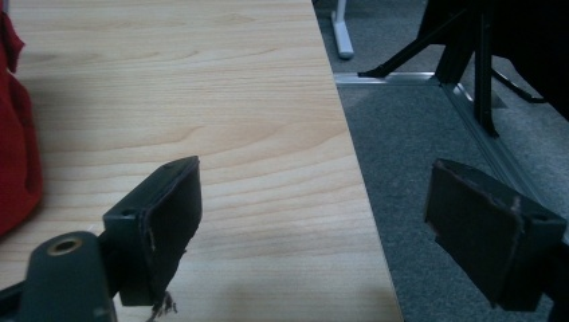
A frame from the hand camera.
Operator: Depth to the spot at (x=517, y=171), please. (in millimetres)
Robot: The spot at (x=517, y=171) sits about 947 mm away.
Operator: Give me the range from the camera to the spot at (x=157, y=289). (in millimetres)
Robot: It's 69 mm away.
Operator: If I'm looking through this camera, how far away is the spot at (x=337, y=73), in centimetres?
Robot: The spot at (x=337, y=73) sits about 132 cm away.
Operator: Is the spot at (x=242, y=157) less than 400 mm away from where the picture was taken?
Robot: Yep.
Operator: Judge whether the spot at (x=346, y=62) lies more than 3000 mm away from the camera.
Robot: Nope.
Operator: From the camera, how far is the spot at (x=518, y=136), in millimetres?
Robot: It's about 1055 mm away.
